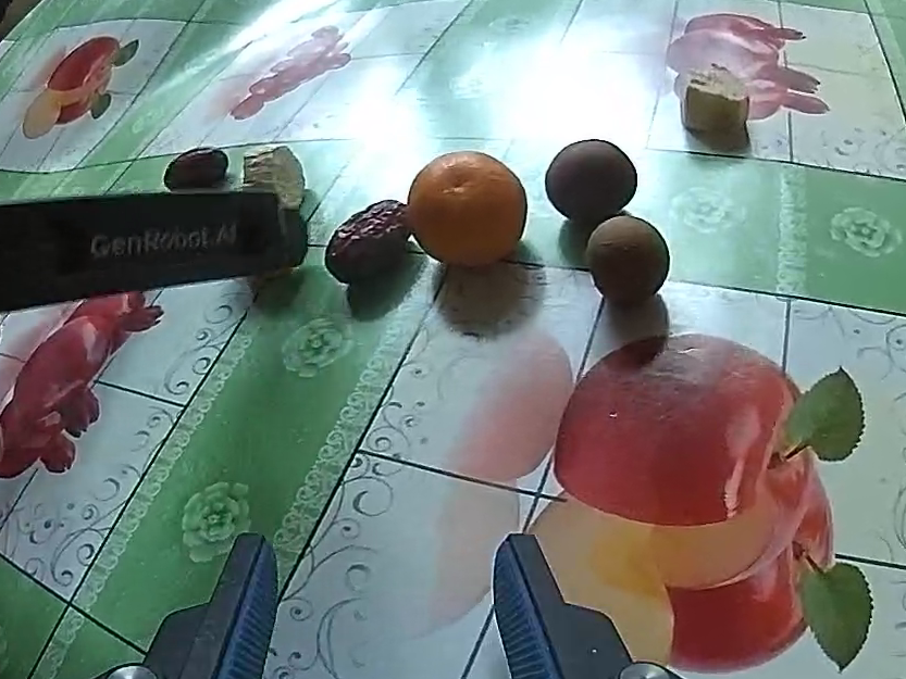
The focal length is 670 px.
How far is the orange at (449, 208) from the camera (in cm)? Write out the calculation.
True size ≈ 3.2 cm
Endpoints: (408, 208), (525, 208)
Apparent size = 525 − 408 = 117 px
Distance from the camera = focal length × true size / apparent size = 670 × 3.2 / 117 = 18.3 cm
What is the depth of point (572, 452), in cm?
14.6
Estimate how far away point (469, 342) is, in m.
0.175
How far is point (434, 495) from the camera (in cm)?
15.2
